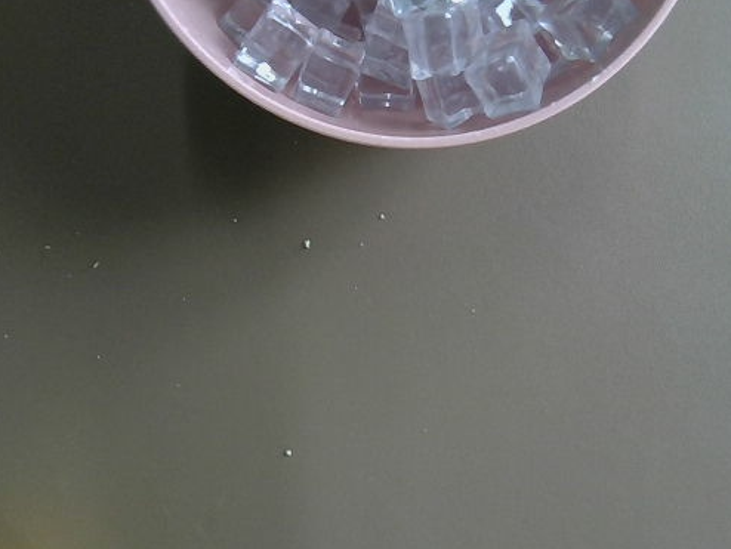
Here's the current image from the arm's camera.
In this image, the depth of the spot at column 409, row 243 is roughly 32.1 centimetres.
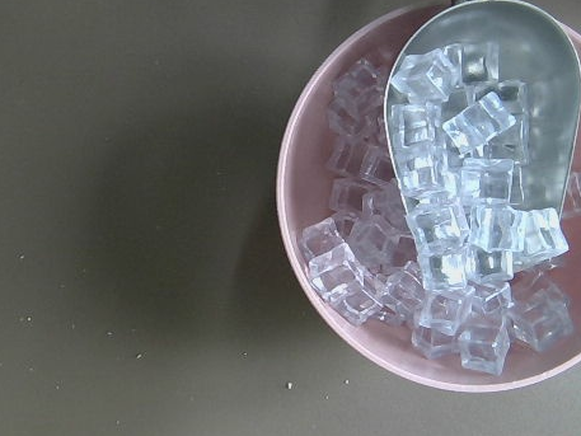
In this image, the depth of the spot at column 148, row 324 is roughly 37.0 centimetres.
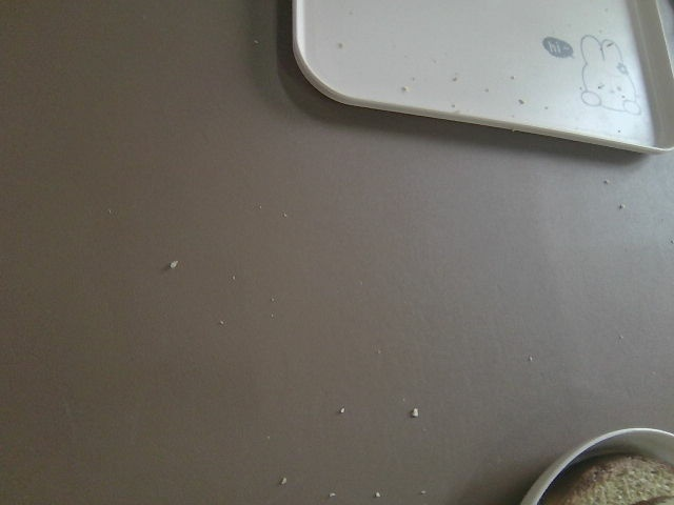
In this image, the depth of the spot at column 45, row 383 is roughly 20.2 centimetres.
